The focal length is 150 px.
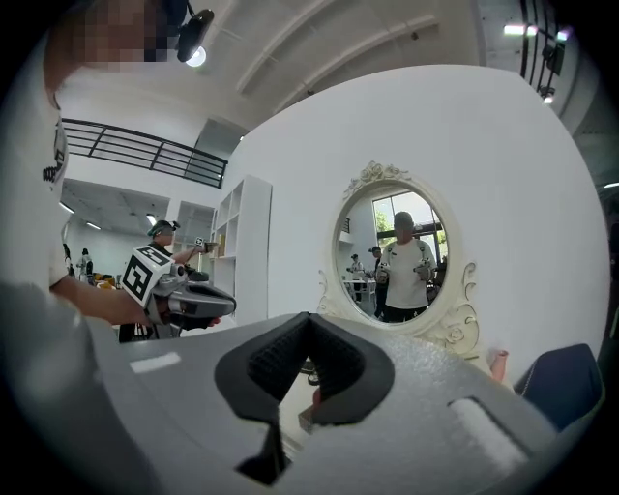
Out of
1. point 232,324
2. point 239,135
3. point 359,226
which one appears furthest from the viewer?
point 239,135

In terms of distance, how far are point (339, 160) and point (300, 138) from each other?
53.8 cm

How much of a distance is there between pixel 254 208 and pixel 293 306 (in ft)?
2.531

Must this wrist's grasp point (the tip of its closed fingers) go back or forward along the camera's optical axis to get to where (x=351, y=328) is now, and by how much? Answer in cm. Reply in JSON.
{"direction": "back", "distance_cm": 2.5}

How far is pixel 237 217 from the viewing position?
104.6 cm

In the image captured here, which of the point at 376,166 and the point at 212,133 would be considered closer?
the point at 376,166

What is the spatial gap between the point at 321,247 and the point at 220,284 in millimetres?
1225

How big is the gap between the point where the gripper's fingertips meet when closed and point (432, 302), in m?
0.547

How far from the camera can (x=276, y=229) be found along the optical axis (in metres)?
1.057

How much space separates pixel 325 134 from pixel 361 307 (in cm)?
102.6

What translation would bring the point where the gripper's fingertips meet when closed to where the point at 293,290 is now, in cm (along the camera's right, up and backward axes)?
(-8.7, -23.1, -74.1)

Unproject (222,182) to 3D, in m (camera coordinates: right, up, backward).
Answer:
(-1.886, 1.332, -2.797)

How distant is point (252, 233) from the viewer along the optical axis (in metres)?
1.043

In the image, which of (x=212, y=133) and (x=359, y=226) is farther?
(x=212, y=133)

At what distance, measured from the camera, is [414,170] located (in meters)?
0.453

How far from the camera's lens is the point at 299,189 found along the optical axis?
93.0 cm

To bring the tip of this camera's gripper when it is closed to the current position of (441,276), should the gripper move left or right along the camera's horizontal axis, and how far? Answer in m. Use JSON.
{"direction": "right", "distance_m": 0.461}

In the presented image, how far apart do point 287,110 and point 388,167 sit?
1533mm

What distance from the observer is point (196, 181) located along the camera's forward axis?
2472 mm

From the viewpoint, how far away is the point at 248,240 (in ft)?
3.313

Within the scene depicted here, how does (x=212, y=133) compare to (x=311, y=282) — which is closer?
(x=311, y=282)

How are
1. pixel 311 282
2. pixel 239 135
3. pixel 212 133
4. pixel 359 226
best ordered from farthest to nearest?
pixel 239 135 > pixel 212 133 > pixel 311 282 > pixel 359 226

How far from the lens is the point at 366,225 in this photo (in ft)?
2.056

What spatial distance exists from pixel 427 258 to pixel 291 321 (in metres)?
0.559

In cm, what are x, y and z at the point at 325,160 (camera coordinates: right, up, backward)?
(9.6, 49.3, -79.7)

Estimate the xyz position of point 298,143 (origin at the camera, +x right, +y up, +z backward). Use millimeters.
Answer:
(-85, 785, -1022)

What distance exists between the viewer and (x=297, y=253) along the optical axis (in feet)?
2.843
